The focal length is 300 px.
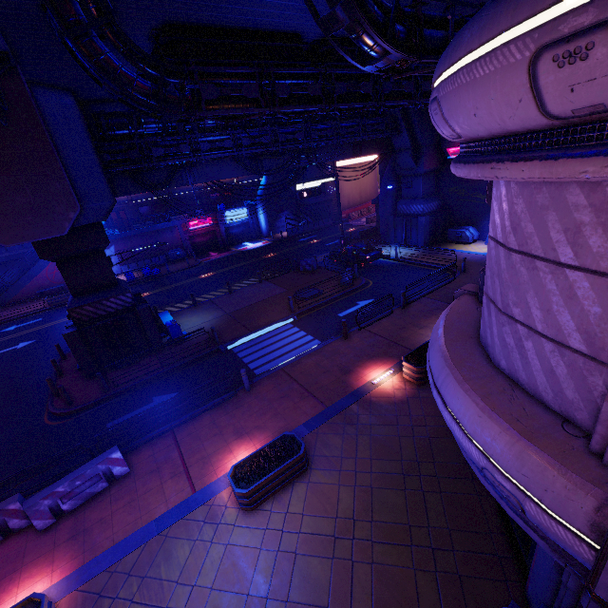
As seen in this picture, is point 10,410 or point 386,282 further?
point 386,282

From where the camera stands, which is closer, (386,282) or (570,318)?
(570,318)

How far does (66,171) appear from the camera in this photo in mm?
12586

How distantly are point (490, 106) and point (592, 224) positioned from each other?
1.62m

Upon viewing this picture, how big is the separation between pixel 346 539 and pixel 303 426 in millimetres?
3784

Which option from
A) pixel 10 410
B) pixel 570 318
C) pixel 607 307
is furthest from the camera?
pixel 10 410

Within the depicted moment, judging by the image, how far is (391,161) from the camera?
28.9 meters

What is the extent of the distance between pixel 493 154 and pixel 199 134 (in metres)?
16.7

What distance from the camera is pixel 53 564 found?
7805 millimetres

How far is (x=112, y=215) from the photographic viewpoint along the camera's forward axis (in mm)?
41531

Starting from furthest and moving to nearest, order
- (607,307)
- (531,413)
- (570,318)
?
(531,413) > (570,318) > (607,307)

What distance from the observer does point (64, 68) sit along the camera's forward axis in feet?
35.5

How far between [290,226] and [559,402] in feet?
145

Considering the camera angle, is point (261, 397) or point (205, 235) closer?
point (261, 397)

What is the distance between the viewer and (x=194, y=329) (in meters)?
19.4

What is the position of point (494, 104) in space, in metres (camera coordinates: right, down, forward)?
(1.82, -1.91, 2.90)

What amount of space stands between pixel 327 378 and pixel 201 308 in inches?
519

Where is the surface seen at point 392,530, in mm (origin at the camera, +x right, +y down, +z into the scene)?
(2134, 5444, 7305)

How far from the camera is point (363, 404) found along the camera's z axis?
441 inches

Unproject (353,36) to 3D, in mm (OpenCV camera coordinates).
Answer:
(1072, -5749, 6535)

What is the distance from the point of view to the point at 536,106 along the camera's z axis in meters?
2.60

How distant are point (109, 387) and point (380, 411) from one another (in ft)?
42.2

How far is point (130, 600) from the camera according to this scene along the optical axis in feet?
22.5
